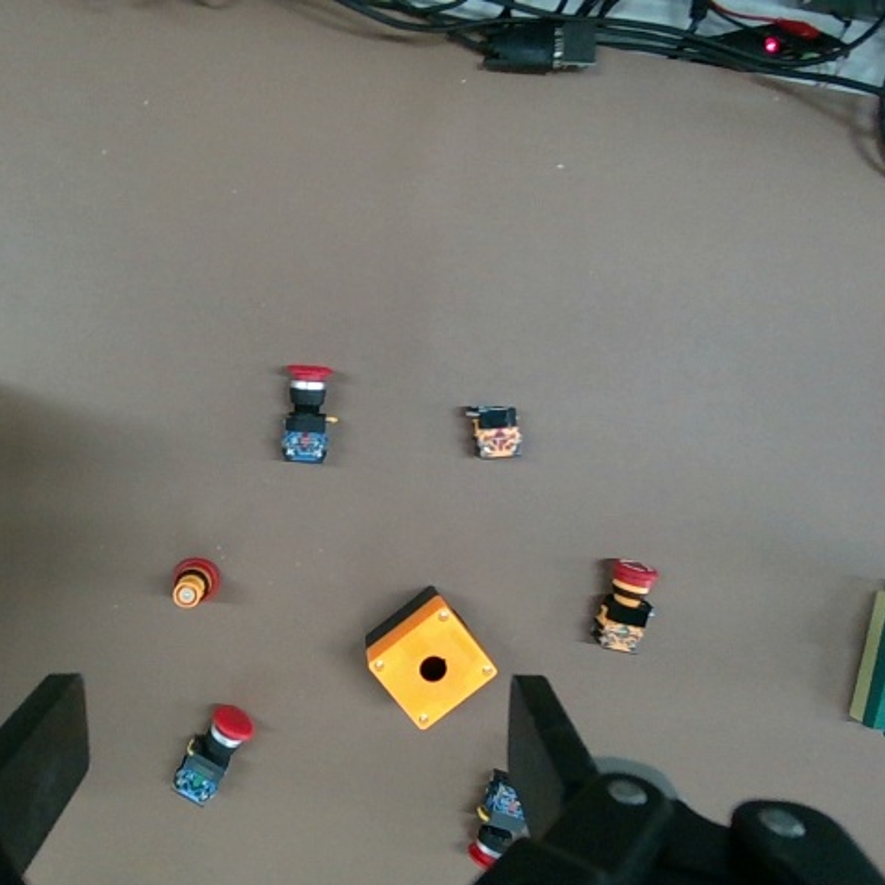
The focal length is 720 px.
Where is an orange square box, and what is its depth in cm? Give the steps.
Pixel: (423, 654)
Edge pixels: (387, 689), (466, 628)
Size in pixels = sqrt((466 - 387)^2 + (689 - 628)^2) = 100 px
Real size: about 7.9 cm
Depth = focal length * real size / size in pixels = 720 * 7.9 / 100 = 56.9 cm
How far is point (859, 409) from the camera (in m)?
0.630
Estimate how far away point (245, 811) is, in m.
0.636
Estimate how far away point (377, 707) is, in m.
0.633
